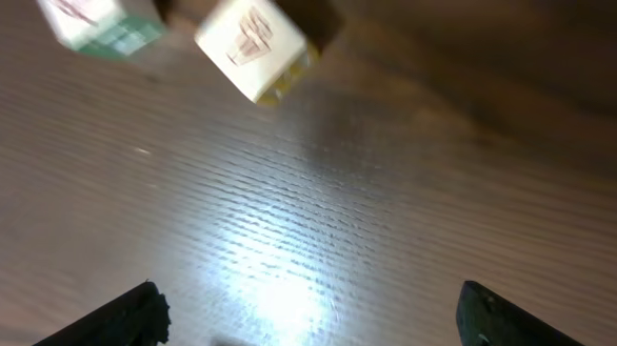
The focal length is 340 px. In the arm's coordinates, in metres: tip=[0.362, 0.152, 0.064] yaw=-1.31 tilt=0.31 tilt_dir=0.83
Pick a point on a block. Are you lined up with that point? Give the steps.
Block: at (104, 27)
Where the gripper would land: (330, 234)
Error right in the picture ≈ -0.089 m
Error up in the picture ≈ 0.091 m
Picture right, in the arm's axes = (cos(yaw), sin(yaw)) = (cos(-1.31), sin(-1.31)) = (0.258, -0.966)
Picture up, in the arm's axes = (-sin(yaw), cos(yaw)) = (0.966, 0.258)
Move = error right × picture right + error up × picture up = -0.089 × (0.258, -0.966) + 0.091 × (0.966, 0.258) = (0.065, 0.109) m
Target = tip + move = (0.362, 0.152) + (0.065, 0.109) = (0.427, 0.261) m
Distance to move = √(0.065² + 0.109²) = 0.127 m
Lined up (within 0.02 m)? 0.127 ≥ 0.02, so no
